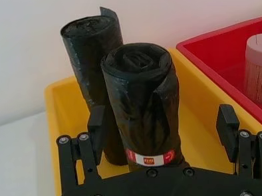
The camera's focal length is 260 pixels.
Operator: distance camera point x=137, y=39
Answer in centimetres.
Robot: 41.7 centimetres
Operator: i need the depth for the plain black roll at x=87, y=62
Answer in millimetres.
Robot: 213 millimetres
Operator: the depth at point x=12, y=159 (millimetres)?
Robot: 353 millimetres
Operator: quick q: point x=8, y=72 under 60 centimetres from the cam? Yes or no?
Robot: yes
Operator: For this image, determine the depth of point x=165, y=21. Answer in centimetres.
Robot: 41.5 centimetres
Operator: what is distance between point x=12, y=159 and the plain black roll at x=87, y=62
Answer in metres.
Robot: 0.210 metres
